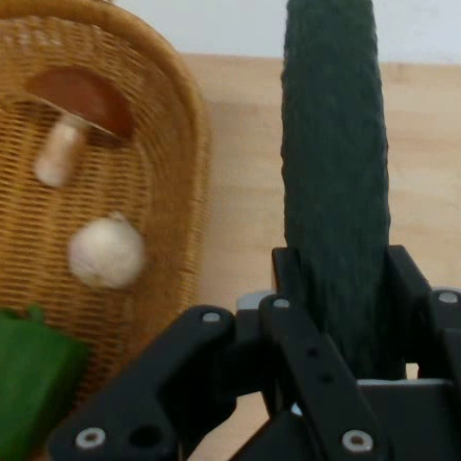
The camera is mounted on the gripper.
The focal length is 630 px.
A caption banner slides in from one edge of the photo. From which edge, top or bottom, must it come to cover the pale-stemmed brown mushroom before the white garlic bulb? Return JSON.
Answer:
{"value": "top"}
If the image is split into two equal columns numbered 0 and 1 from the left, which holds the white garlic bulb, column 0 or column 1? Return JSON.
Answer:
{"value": "column 0"}
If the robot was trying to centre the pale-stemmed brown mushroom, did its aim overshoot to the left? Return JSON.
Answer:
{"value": "no"}
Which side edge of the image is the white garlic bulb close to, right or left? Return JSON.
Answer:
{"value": "left"}
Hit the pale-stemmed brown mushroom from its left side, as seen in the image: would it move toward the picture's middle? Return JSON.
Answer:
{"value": "yes"}
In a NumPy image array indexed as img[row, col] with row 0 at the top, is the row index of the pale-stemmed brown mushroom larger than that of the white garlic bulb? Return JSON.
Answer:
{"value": "no"}
